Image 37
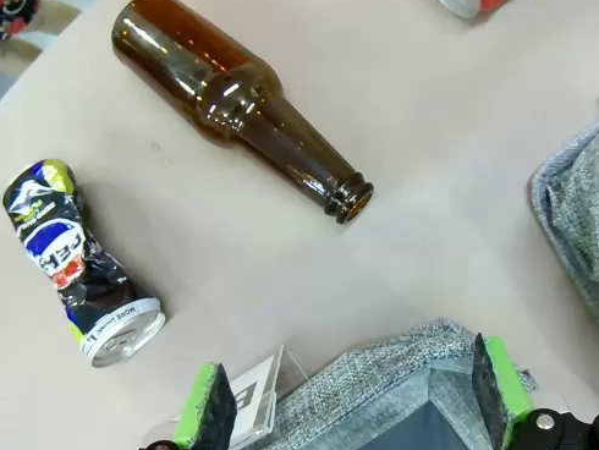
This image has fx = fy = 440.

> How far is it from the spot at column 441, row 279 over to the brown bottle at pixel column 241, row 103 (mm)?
142 millimeters
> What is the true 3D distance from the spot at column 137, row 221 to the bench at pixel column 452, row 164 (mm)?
198 millimeters
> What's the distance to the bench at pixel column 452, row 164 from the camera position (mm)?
237 millimeters
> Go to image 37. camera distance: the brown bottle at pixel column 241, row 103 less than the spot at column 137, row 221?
yes
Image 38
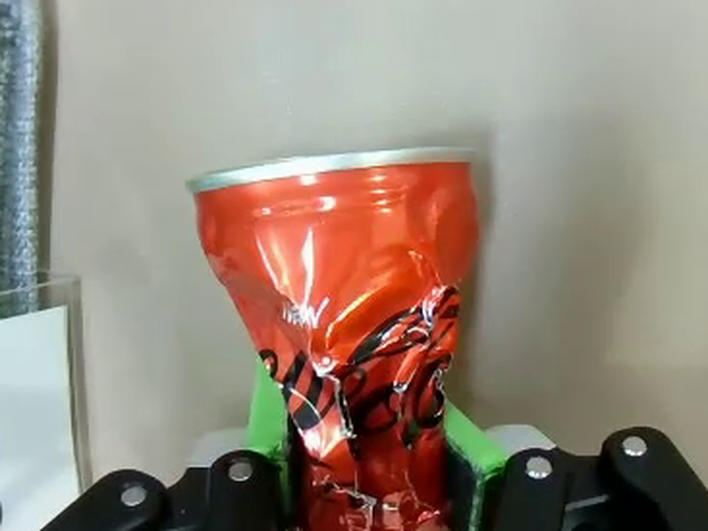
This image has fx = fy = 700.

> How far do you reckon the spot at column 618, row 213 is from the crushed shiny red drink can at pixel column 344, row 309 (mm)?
70 millimeters
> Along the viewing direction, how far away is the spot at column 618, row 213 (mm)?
138 millimeters
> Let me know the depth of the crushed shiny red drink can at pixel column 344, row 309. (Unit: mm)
100 millimeters
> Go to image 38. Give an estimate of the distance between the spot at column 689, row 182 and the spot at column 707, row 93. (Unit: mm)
19 millimeters
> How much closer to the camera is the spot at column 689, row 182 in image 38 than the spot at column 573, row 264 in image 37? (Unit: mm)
73 millimeters
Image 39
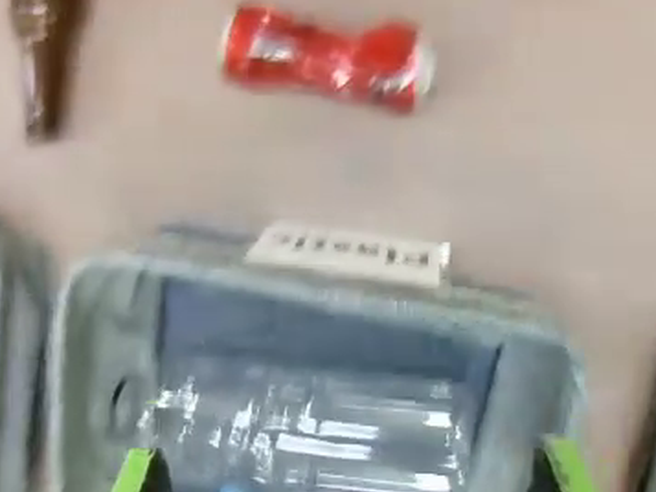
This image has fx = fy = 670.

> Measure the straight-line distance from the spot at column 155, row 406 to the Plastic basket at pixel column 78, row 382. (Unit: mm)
77 millimeters
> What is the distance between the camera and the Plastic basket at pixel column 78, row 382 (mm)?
369 millimeters
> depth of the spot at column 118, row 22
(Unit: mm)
443 millimeters
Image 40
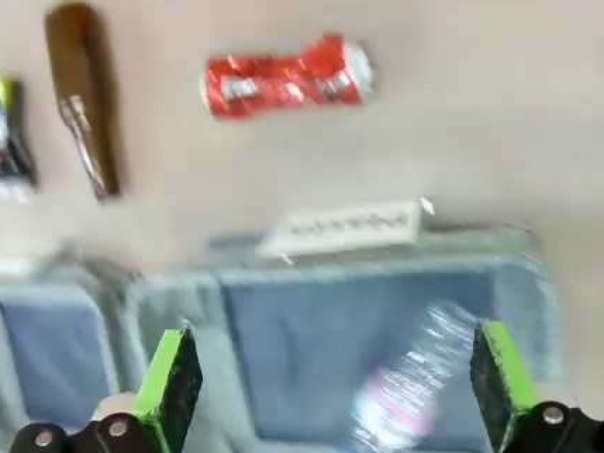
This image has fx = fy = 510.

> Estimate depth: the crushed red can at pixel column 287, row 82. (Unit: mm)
358 millimeters
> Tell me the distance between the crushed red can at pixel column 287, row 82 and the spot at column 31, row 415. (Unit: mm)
534 millimeters
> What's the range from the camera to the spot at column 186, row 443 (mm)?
388 millimeters
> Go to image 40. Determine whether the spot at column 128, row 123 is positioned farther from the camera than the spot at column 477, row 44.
yes
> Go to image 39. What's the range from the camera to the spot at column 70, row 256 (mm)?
452 millimeters
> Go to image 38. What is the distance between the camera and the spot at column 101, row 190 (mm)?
163 millimeters
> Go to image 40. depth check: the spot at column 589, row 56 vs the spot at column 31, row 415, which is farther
the spot at column 31, row 415
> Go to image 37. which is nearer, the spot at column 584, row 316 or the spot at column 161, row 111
the spot at column 584, row 316
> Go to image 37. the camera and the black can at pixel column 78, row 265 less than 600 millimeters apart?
yes
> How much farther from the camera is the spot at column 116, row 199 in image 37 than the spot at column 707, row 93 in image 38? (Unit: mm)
154 millimeters
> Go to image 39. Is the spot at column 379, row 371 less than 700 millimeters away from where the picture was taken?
yes
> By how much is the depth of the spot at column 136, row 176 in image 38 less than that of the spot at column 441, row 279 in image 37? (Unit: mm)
70 millimeters
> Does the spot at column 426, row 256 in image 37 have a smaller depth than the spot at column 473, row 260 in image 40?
yes
